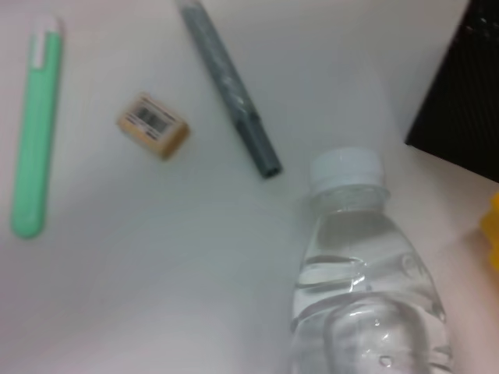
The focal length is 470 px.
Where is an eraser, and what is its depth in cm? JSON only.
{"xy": [154, 126], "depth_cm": 24.4}
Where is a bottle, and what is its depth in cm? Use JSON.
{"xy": [369, 315], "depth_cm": 17.5}
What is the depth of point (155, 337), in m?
0.220
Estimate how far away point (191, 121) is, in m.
0.257
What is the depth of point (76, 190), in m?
0.249
